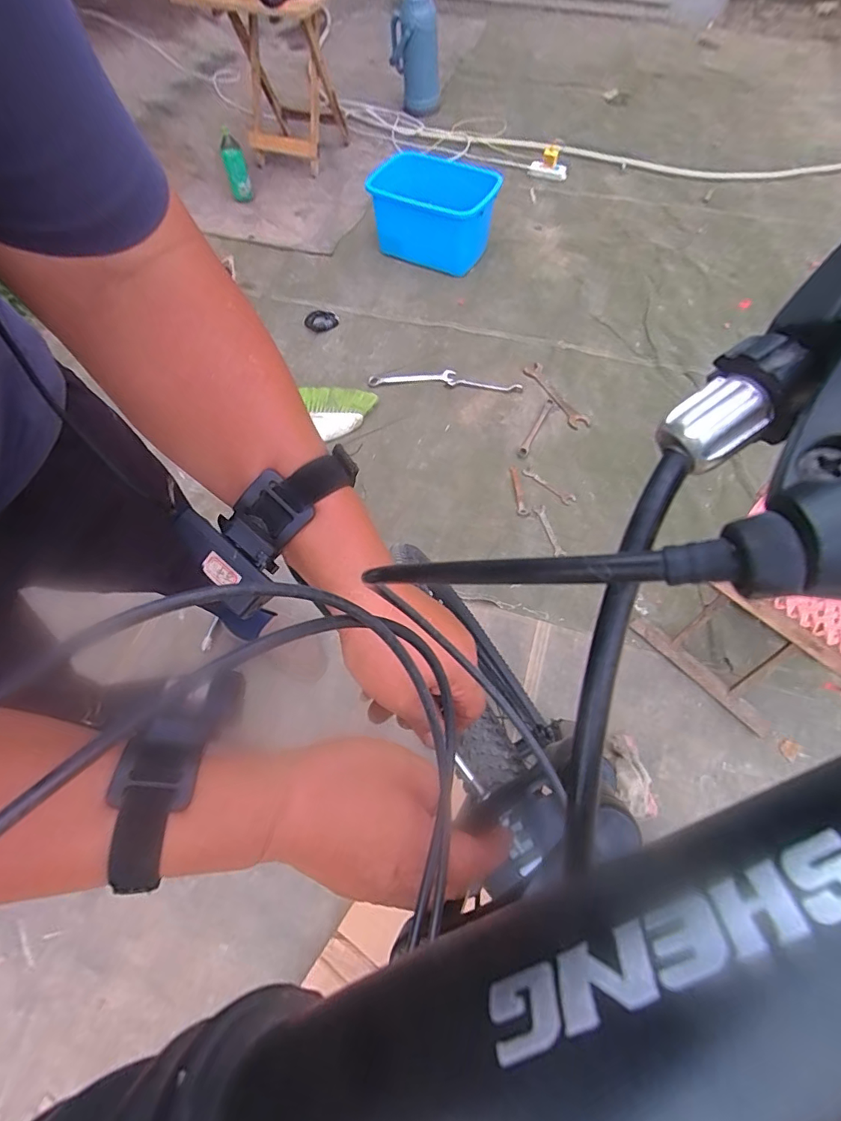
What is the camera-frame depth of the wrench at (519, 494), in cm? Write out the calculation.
Edges: (512, 466), (524, 517)
Actual size parallel to the image plane: about 13.0 cm
Size in the image = sqrt((524 - 512)^2 + (517 - 466)^2) = 52 px
Focal length: about 490 px
Distance from the camera = focal length * actual size / size in the image = 490 * 13.0 / 52 = 122.5 cm
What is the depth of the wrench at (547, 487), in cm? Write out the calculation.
Edges: (521, 471), (574, 503)
Actual size parallel to the image plane: about 15.7 cm
Size in the image = sqrt((574 - 521)^2 + (503 - 471)^2) = 62 px
Distance from the camera = focal length * actual size / size in the image = 490 * 15.7 / 62 = 124.1 cm
